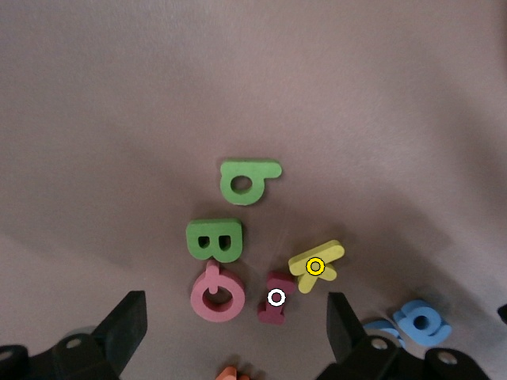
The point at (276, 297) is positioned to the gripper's right.
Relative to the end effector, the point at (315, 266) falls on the right.
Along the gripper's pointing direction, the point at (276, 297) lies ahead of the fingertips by 0.02 m.
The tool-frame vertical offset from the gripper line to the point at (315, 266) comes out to 0.02 m up.
